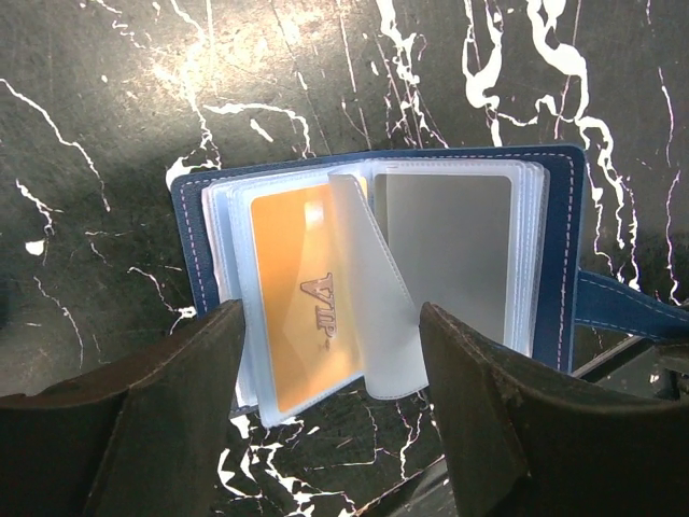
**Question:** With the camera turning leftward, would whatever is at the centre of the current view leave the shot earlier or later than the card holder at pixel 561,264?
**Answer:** later

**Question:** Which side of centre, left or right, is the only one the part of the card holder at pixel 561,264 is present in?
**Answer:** right

